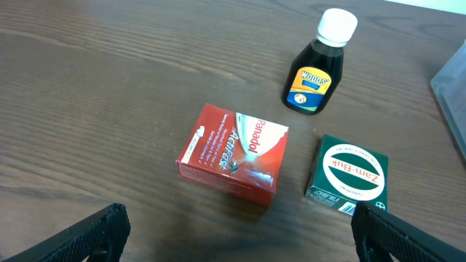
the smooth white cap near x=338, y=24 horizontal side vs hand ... Right
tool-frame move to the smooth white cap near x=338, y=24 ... Right by 9.0 centimetres / up by 6.6 centimetres / forward by 15.2 centimetres
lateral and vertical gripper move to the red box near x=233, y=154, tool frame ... Left by 0.1 centimetres / down by 3.7 centimetres
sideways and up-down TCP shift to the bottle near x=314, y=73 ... Right by 8.0 centimetres / up by 2.1 centimetres
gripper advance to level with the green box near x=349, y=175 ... 10.1 centimetres
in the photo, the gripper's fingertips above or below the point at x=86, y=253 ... Above
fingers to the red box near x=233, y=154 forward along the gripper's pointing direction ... 10.5 centimetres
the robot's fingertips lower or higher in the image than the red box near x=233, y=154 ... Lower
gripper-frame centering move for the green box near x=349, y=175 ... Right by 10.3 centimetres / down by 5.5 centimetres
